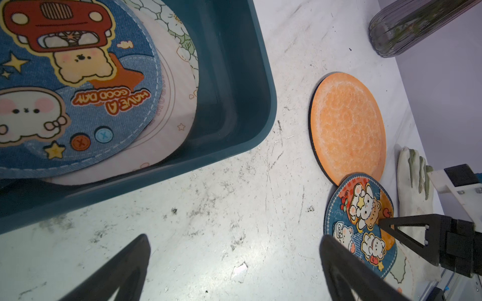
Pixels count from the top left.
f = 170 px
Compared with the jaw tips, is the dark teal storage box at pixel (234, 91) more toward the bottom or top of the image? Top.
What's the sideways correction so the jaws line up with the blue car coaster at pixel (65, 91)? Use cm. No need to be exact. 15 cm left.
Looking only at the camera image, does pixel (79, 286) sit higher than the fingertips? No.
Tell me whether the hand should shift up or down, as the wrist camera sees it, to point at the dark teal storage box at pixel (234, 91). Up.
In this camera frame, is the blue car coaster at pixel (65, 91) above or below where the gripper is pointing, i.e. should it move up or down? Up.
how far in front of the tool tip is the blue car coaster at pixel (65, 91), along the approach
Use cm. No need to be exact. Around 9 cm.
